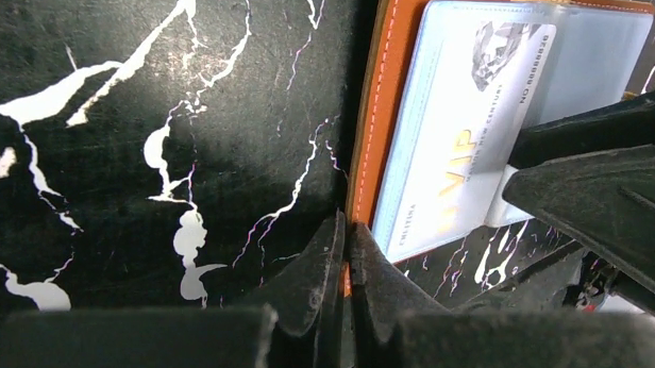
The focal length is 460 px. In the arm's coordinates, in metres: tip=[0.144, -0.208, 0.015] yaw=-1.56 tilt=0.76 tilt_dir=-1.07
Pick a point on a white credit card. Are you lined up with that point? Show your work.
White credit card: at (484, 40)
Going straight down, the gripper lands at: (338, 223)
Error right in the picture ≈ 0.045 m
Error up in the picture ≈ 0.056 m
Picture right, in the arm's axes = (cos(yaw), sin(yaw)) = (cos(-1.56), sin(-1.56)) = (0.011, -1.000)
Picture up, in the arm's axes = (-sin(yaw), cos(yaw)) = (1.000, 0.011)
Move = error right × picture right + error up × picture up = 0.045 × (0.011, -1.000) + 0.056 × (1.000, 0.011) = (0.056, -0.044) m
New position = tip + move = (0.144, -0.208) + (0.056, -0.044) = (0.200, -0.252) m
Distance to move = √(0.056² + (-0.044)²) = 0.071 m
Lined up (within 0.02 m)? 0.071 ≥ 0.02, so no
